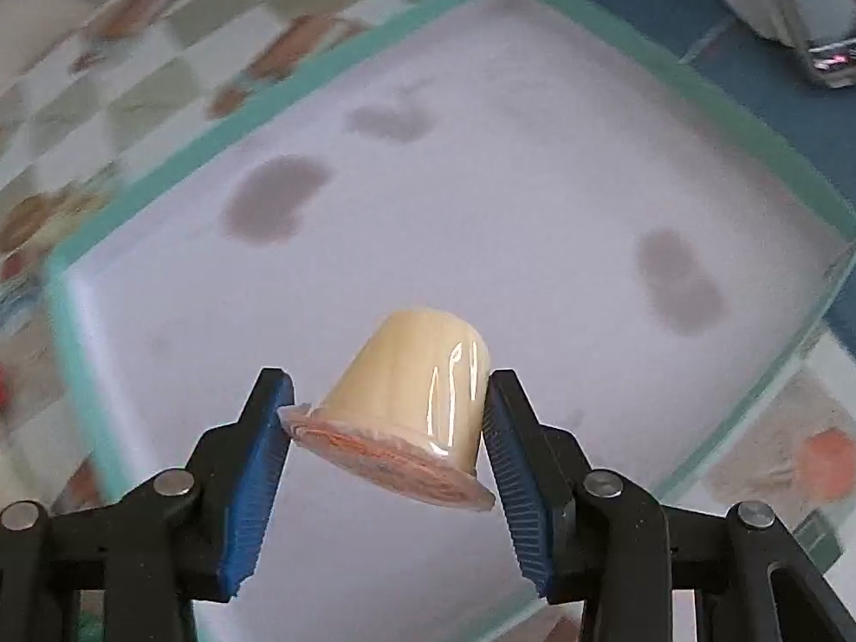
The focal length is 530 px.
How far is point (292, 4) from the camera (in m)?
0.326
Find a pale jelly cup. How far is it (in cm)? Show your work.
Pixel: (413, 392)
Edge pixels: (281, 414), (483, 409)
Size in the image = √((483 - 281)² + (414 - 409)²) = 202 px
Real size ≈ 4.1 cm
Depth = focal length · real size / size in the image = 530 · 4.1 / 202 = 10.8 cm
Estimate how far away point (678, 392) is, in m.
0.168
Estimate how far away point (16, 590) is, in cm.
4.8
